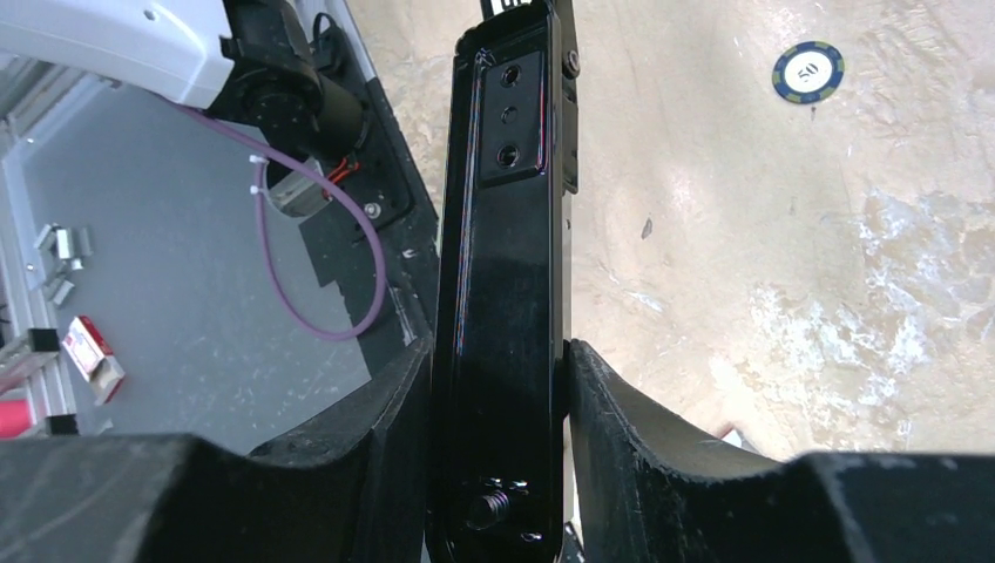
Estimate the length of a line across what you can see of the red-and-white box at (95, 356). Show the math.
True size ≈ 4.5 cm
Endpoints: (77, 367), (111, 348)
Size in pixels = √((111 - 77)² + (367 - 348)²) = 39 px
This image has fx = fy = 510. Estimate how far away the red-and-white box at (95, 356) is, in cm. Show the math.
Depth = focal length × true size / size in pixels = 510 × 4.5 / 39 = 58.8 cm
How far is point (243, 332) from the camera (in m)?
0.49
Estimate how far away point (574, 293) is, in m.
0.37
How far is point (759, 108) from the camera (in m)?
0.33
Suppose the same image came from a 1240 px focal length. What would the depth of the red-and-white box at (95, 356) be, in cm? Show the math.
Depth = focal length × true size / size in pixels = 1240 × 4.5 / 39 = 143.1 cm
